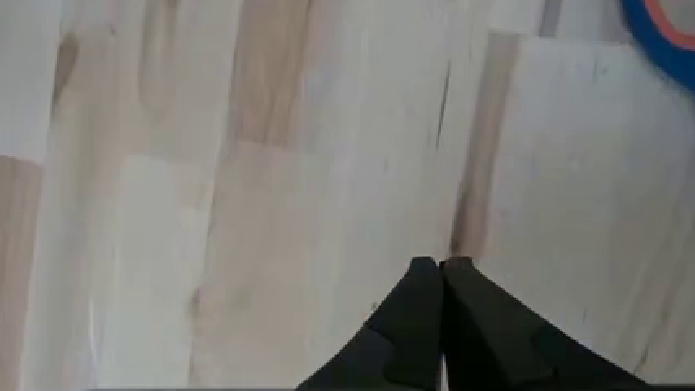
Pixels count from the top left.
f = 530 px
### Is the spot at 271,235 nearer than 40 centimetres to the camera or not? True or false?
True.

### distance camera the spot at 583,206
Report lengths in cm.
The depth is 15.1 centimetres.

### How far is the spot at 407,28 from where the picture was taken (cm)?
17.1 centimetres.

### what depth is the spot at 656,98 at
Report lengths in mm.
142 millimetres, roughly.

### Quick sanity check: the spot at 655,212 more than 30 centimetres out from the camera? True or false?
False.

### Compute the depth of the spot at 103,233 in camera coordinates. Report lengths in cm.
Somewhere near 22.5 centimetres.

